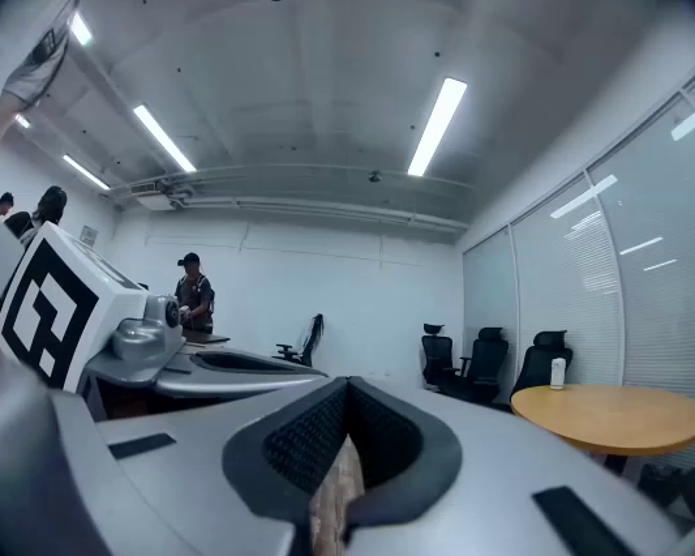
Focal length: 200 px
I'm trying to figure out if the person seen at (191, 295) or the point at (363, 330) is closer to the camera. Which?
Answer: The person seen at (191, 295)
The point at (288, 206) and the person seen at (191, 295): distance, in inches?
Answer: 73.7 inches
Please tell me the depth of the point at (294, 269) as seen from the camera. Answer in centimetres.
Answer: 311.6 centimetres
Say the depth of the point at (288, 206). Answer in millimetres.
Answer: 2923 millimetres
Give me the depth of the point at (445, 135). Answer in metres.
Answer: 2.179 metres
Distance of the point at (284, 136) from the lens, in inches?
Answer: 105.1 inches
